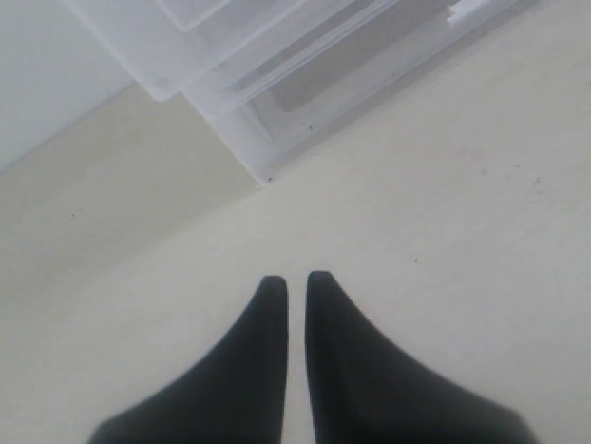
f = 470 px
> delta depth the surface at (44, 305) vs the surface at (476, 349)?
154 mm
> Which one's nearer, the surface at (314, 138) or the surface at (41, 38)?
The surface at (314, 138)
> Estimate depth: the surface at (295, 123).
366 mm
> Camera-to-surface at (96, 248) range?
396 mm
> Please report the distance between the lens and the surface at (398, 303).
259 mm
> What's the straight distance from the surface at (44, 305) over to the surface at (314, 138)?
256 mm
